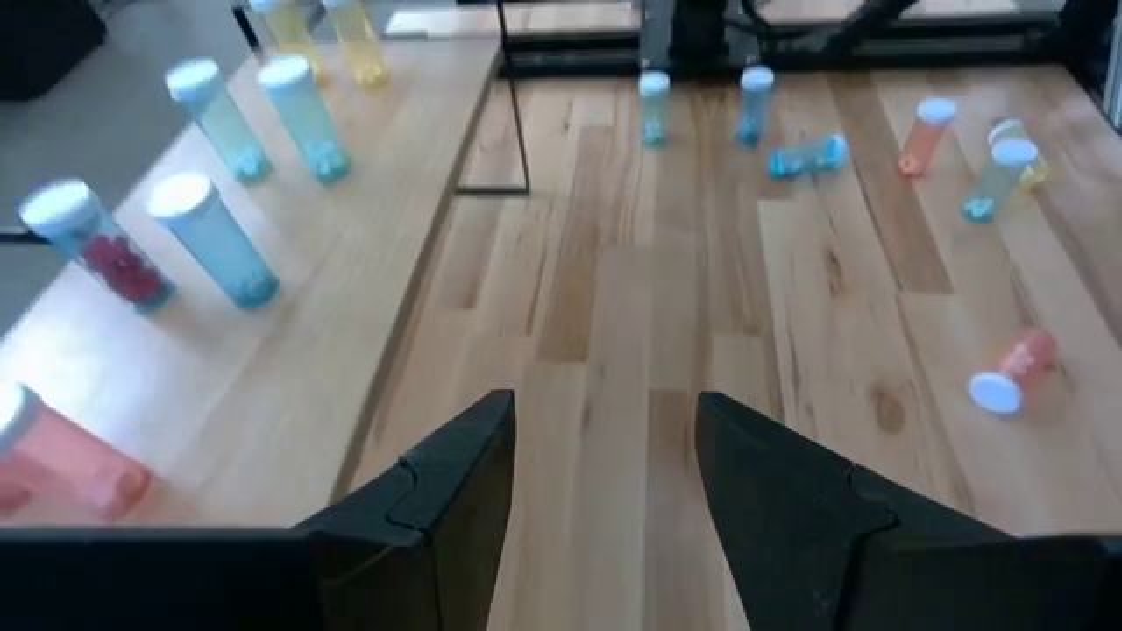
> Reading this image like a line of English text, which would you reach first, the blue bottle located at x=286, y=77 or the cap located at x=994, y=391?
the blue bottle
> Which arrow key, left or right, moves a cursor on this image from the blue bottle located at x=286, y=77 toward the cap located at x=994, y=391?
right
